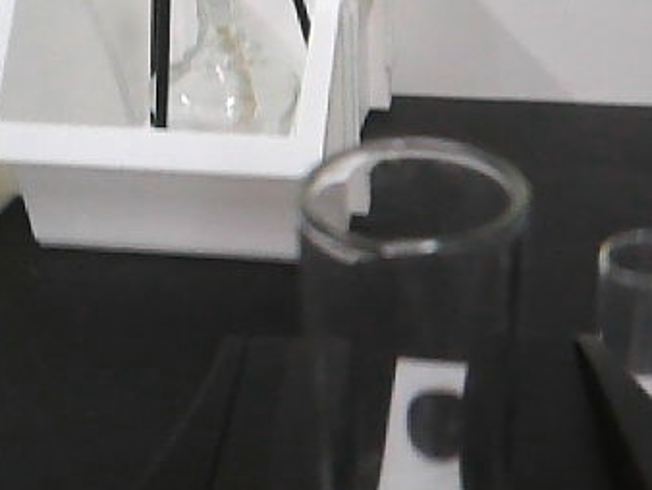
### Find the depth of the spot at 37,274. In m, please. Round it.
0.43

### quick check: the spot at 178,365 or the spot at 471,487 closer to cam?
spot at 471,487

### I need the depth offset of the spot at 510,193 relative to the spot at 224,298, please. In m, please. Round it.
-0.31

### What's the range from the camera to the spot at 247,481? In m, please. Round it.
0.09

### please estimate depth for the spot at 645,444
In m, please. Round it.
0.09

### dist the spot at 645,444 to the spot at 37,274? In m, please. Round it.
0.38

